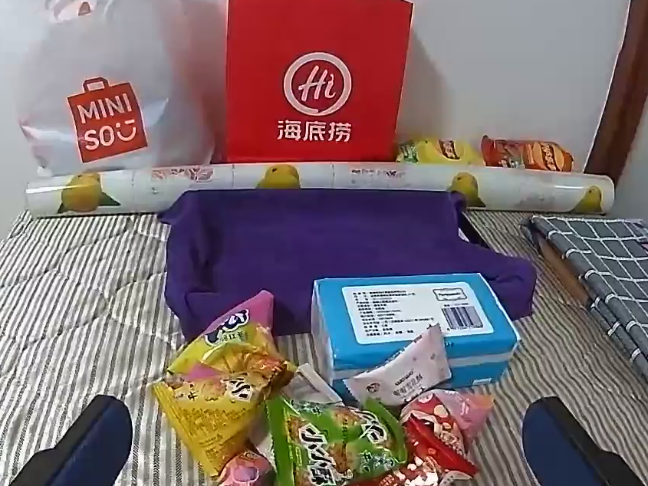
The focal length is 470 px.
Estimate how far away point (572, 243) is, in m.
0.522
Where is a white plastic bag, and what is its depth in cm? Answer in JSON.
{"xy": [95, 42], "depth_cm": 43.4}
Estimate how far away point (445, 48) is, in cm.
65.2
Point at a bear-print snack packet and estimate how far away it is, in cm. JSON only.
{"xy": [325, 448], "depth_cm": 25.5}
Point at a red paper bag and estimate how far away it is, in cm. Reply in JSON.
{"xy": [312, 60], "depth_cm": 53.2}
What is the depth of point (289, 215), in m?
0.563
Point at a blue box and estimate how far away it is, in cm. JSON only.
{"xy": [363, 320], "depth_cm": 35.0}
